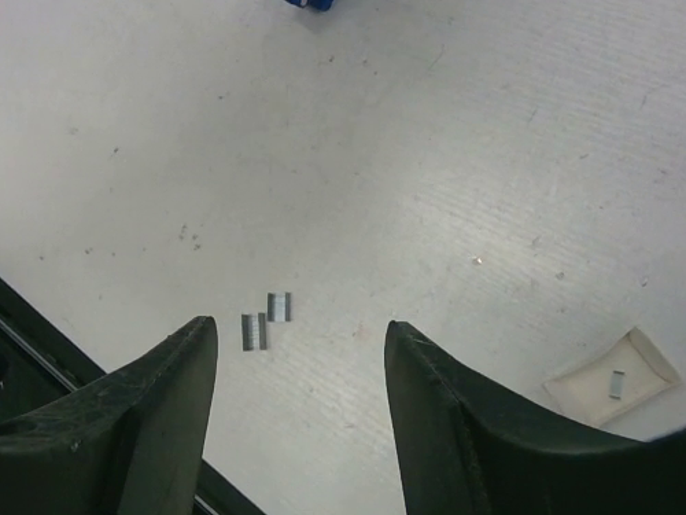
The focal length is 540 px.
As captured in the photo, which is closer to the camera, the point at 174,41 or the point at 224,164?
the point at 224,164

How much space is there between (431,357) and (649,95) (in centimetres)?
24.5

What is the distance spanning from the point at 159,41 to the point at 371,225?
0.762 ft

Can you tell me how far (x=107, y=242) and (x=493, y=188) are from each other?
27.8 centimetres

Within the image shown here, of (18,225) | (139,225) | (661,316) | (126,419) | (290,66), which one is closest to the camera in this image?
(126,419)

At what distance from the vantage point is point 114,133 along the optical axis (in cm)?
41.2

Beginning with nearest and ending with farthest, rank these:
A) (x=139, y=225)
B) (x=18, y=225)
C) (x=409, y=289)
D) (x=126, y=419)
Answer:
(x=126, y=419) < (x=409, y=289) < (x=139, y=225) < (x=18, y=225)

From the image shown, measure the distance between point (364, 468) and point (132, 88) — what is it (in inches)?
12.81

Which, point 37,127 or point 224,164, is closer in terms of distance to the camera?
point 224,164

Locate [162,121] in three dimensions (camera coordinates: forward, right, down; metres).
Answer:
(0.396, -0.135, -0.101)

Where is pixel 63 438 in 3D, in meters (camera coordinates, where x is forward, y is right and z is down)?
(0.065, -0.035, 0.023)

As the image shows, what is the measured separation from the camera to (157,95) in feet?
1.321

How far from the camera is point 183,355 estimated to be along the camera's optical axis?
0.361 feet

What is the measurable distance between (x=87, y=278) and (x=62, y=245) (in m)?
0.040

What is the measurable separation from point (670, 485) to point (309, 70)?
1.152 ft

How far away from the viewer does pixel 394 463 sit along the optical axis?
29.9 centimetres

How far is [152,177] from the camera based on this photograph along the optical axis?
1.284ft

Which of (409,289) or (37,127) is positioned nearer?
(409,289)

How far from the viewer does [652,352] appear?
263 mm

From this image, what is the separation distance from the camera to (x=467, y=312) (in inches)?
11.77

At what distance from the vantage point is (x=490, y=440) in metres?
0.069

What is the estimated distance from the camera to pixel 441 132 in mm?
320

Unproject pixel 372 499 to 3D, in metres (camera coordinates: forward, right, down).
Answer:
(0.301, 0.016, 0.135)
